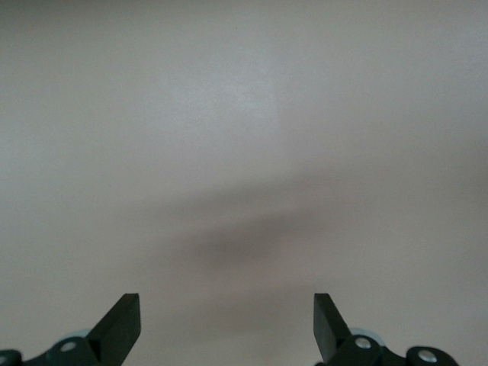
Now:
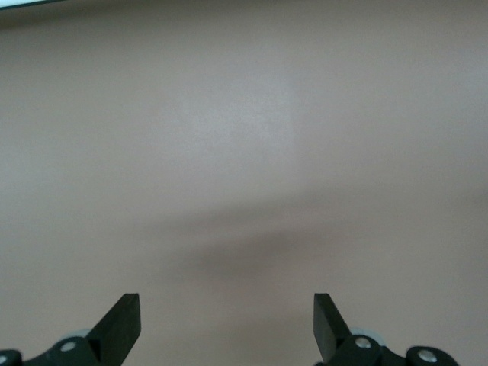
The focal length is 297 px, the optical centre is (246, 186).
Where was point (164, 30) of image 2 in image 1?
out of view
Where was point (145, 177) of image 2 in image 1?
[127, 152]
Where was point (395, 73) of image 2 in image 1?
[380, 37]
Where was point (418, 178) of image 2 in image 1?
[403, 145]
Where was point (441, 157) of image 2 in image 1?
[427, 123]
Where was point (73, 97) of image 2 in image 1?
[47, 72]
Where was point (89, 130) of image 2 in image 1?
[67, 106]
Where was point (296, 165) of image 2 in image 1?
[281, 136]
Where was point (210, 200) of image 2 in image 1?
[195, 174]
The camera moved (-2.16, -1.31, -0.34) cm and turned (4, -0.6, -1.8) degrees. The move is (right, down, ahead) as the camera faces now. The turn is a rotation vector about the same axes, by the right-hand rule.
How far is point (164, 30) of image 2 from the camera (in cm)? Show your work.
Same point in image 1: out of view, so can't triangulate
Depth ≈ 49.7 cm
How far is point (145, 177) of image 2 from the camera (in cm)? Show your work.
Same point in image 1: (127, 152)
Lens distortion: small
Corrected for the turn = (127, 152) rotated by (-4, 0.6, 1.8) degrees = (132, 169)
Disparity in x = 132 − 145 = -13 px
Pixels from centre = 132 − 246 = -114 px
Depth = (focal length × move right − pixels from centre × move ahead) ÷ disparity = (297 × (-2.16) − (-114) × (-0.34)) ÷ (-13) = (-641.52 − 38.76) ÷ (-13) = -680.28 ÷ (-13) = 52.3 cm
